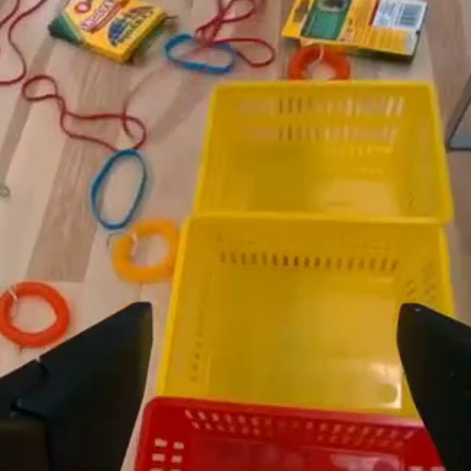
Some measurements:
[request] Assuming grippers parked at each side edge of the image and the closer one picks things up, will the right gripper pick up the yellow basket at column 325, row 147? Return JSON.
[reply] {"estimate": "yes"}
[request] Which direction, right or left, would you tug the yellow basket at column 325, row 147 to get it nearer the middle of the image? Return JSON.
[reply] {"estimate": "left"}
